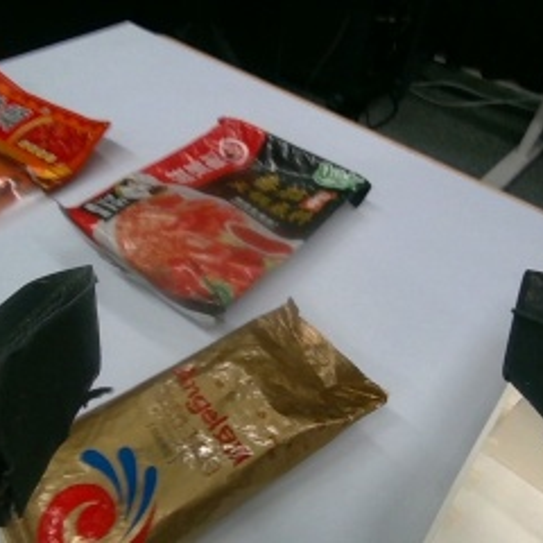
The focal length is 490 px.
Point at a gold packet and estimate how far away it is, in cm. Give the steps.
Position in the image: (170, 453)
Edges: (147, 381), (222, 513)
Size in pixels = √((222 - 147)² + (513 - 381)²) = 152 px
Real size ≈ 7.8 cm
Distance = focal length · real size / size in pixels = 490 · 7.8 / 152 = 25.1 cm
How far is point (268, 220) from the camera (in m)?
0.371
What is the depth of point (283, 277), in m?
0.361
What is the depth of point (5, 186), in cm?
39.1
